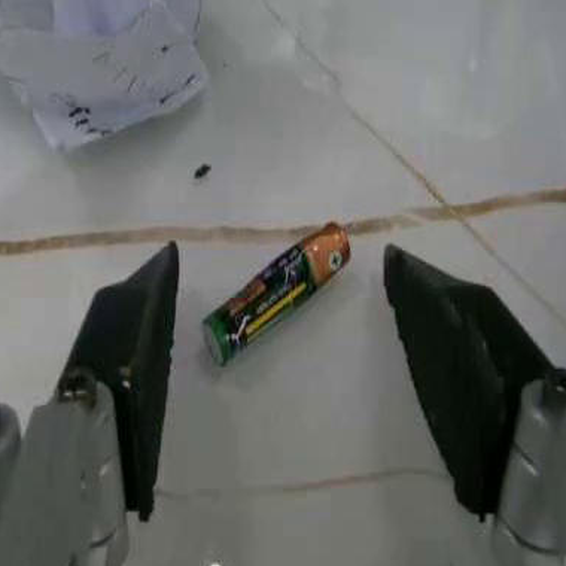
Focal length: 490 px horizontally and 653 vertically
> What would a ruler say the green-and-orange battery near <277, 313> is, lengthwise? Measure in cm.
close to 4.8 centimetres
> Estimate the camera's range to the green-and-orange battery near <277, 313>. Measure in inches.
It's roughly 5.2 inches from the lens.
